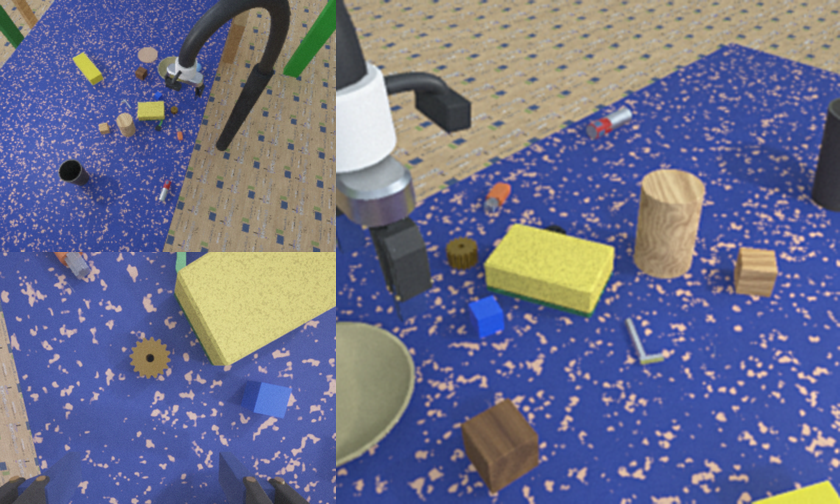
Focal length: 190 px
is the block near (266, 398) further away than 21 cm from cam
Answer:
No
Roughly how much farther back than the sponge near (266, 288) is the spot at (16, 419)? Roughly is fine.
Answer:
92 cm
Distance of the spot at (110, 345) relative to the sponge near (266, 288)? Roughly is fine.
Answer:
12 cm
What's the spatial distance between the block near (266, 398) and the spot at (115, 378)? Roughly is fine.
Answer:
12 cm
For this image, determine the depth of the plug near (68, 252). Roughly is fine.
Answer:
14 cm
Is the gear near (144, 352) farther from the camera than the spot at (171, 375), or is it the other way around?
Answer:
The spot at (171, 375)
